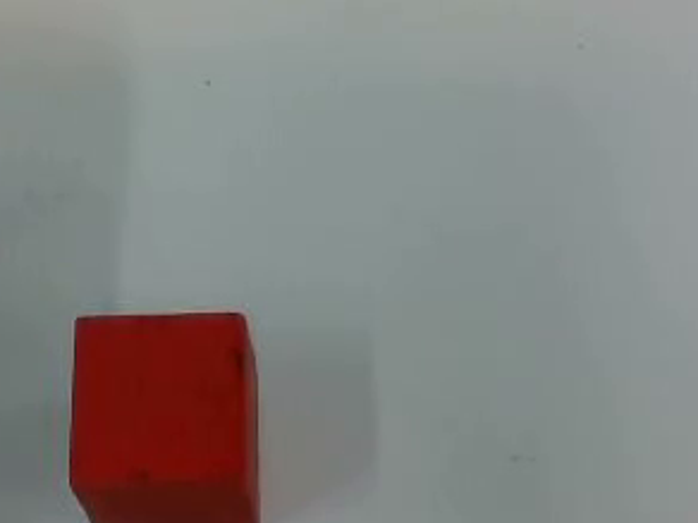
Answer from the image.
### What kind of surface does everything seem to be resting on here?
It's a plain, pale grey-white surface with a few small dark specks.

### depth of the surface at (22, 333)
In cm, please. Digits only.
45.4

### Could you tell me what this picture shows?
A red block sits near the lower left of a mostly bare, pale surface, with soft shadows around it.

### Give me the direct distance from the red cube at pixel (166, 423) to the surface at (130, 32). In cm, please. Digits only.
17.6

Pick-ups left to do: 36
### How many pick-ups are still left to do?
36 pick-ups

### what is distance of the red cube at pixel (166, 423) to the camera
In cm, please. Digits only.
38.6

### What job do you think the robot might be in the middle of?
It may be about to pick up the block, though no action is plainly visible.

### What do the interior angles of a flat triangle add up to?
180 degrees

